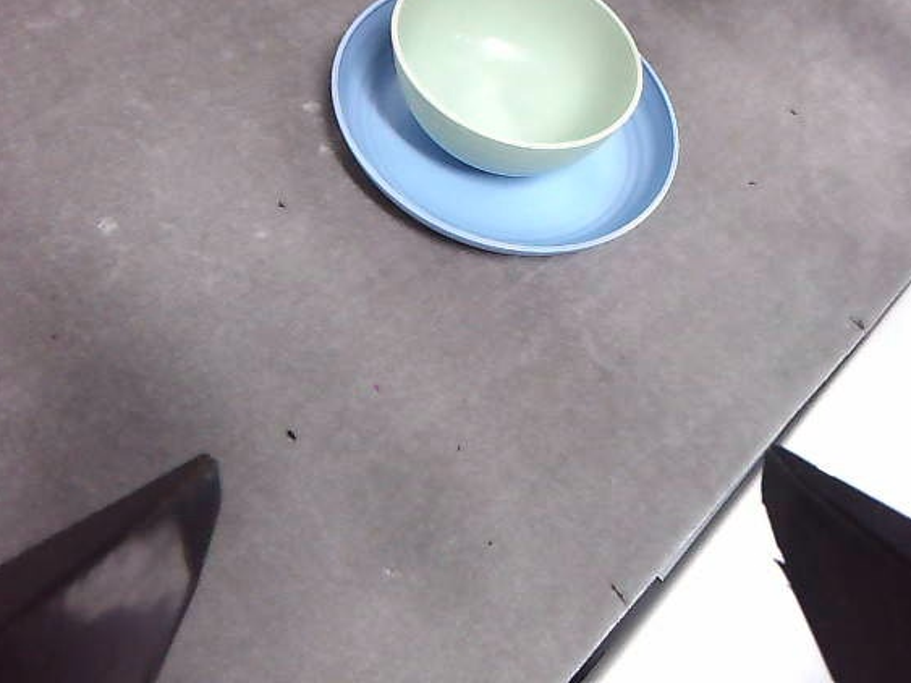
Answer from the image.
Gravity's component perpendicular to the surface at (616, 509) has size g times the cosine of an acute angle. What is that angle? about 0 deg
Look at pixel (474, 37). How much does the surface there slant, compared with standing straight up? about 26 deg
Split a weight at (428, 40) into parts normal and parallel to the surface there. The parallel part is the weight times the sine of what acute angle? about 68 deg
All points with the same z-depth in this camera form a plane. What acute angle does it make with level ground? about 27 deg
